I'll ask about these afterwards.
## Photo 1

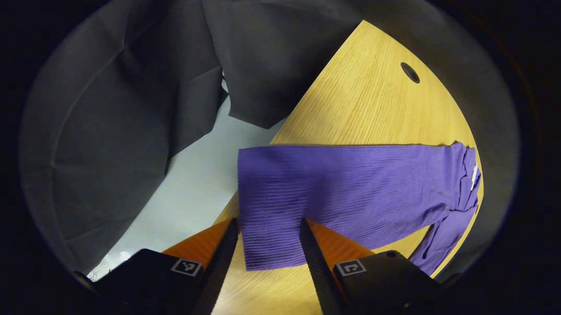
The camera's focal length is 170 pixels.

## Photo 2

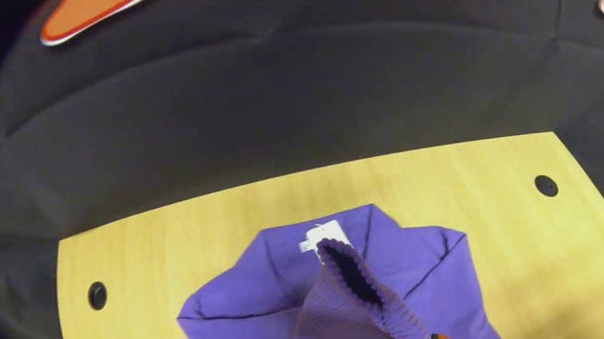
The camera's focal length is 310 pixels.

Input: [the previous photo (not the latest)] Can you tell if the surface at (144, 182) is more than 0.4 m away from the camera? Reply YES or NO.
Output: YES
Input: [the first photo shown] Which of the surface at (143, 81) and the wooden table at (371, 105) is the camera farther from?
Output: surface at (143, 81)
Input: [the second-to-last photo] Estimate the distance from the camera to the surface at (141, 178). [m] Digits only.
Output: 0.622
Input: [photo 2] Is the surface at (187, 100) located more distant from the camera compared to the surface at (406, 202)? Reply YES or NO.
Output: NO
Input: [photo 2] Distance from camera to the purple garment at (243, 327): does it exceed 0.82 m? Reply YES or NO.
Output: NO
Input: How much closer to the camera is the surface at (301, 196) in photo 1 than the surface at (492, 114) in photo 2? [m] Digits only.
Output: 0.286
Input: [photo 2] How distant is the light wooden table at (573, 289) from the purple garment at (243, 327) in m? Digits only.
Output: 0.537
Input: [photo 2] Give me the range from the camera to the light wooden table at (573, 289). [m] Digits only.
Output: 0.315
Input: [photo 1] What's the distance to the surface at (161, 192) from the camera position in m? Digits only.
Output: 0.906
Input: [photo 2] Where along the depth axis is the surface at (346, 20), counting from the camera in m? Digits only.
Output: 0.239
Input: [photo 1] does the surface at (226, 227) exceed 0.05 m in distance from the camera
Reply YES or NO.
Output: YES
